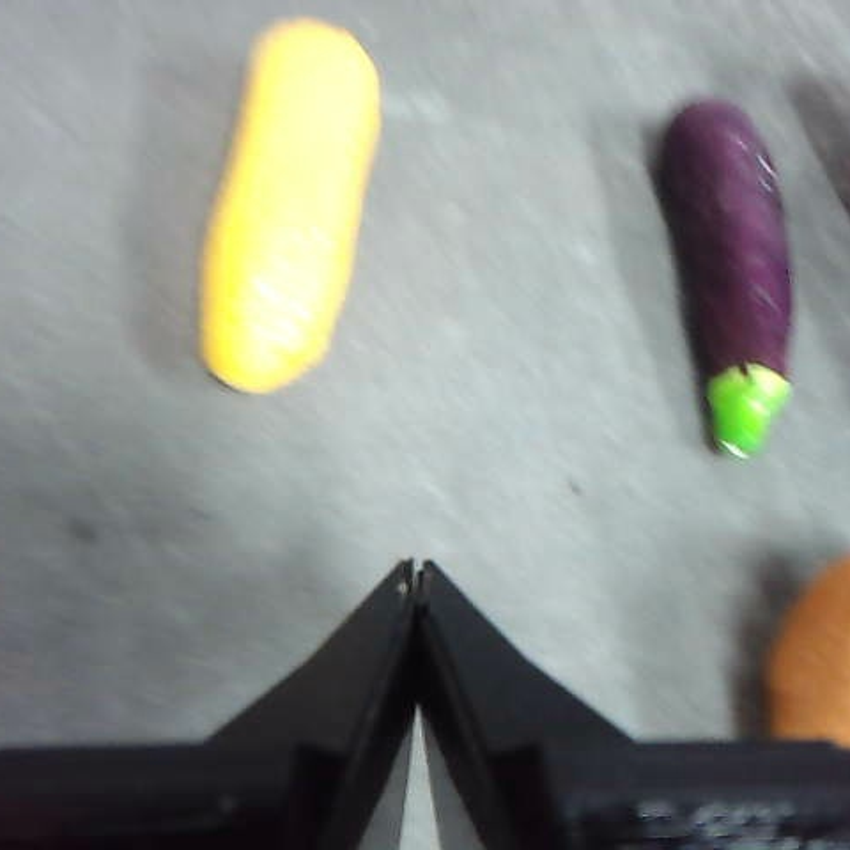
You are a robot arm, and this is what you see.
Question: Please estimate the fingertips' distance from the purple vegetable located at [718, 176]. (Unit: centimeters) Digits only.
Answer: 25.9

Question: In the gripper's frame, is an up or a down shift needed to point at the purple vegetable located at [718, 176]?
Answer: up

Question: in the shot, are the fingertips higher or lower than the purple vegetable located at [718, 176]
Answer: lower

